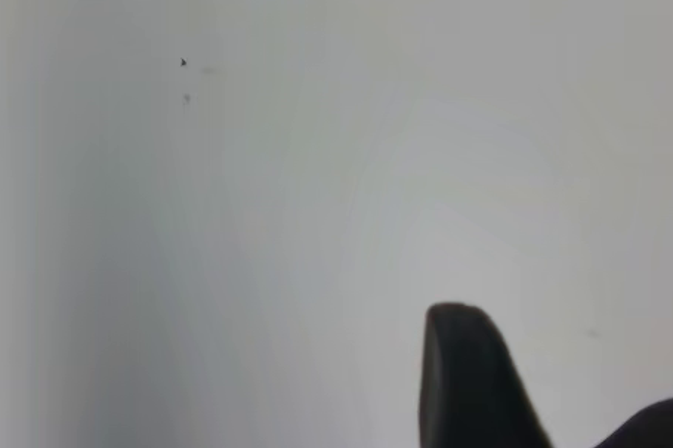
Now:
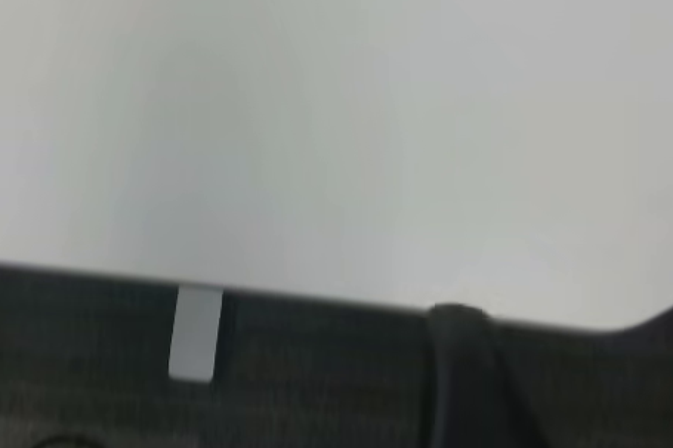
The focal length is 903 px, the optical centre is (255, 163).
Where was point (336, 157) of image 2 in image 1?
[286, 342]
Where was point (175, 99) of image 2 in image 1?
[116, 315]
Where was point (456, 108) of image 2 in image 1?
[391, 267]
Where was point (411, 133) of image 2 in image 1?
[353, 302]
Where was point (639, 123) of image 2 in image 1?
[568, 247]
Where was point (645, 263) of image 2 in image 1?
[597, 389]
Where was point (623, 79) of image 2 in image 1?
[545, 204]
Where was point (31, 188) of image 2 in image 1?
out of view
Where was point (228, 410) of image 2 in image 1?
hidden
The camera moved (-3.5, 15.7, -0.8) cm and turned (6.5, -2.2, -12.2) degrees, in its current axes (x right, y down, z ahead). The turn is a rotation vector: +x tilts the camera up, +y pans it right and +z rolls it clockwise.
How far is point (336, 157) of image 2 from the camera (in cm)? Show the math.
Same point in image 1: (286, 342)
Lens distortion: small
Corrected for the turn = (286, 342) rotated by (-6.5, 2.2, 12.2) degrees = (271, 457)
Shift in y = 457 - 157 = 300 px
Pixels from centre = 457 - 163 = 294 px
Depth = (focal length × move down - pixels from centre × move ahead) / shift = (903 × 15.7 - 294 × (-0.8)) / 300 = (14177.1 - (-235.2)) / 300 = 14412.3 / 300 = 48.0 cm
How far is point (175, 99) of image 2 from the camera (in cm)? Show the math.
Same point in image 1: (116, 315)
Lens distortion: small
Corrected for the turn = (116, 315) rotated by (-6.5, 2.2, 12.2) degrees = (108, 391)
Shift in y = 391 - 99 = 292 px
Pixels from centre = 391 - 163 = 228 px
Depth = (focal length × move down - pixels from centre × move ahead) / shift = (903 × 15.7 - 228 × (-0.8)) / 292 = (14177.1 - (-182.4)) / 292 = 14359.5 / 292 = 49.2 cm
